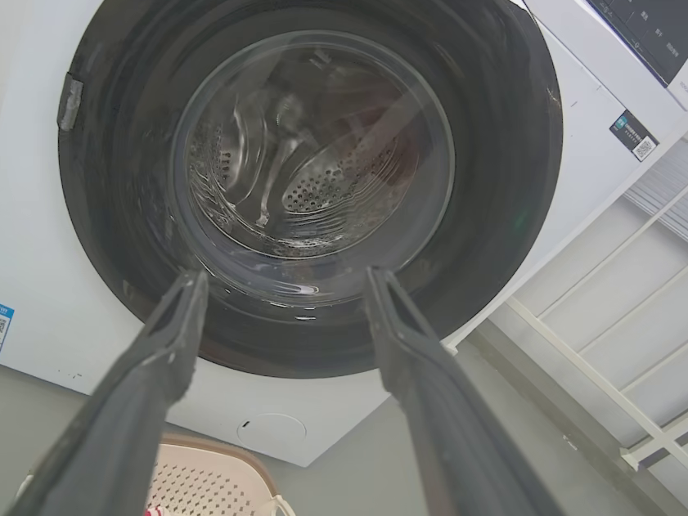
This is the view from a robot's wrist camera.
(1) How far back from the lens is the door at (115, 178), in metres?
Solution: The door at (115, 178) lies at roughly 0.377 metres from the camera.
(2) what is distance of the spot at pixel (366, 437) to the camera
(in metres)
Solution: Measured from the camera, the spot at pixel (366, 437) is 0.946 metres away.
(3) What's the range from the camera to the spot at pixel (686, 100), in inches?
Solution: The estimated depth of the spot at pixel (686, 100) from the camera is 18.3 inches.
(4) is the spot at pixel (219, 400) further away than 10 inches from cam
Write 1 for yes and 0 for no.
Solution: 1
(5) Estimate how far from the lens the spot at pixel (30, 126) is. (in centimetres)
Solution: The depth of the spot at pixel (30, 126) is 35.7 centimetres.
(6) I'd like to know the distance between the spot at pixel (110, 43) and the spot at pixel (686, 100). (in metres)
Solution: The segment joining the spot at pixel (110, 43) and the spot at pixel (686, 100) has a length of 0.591 metres.
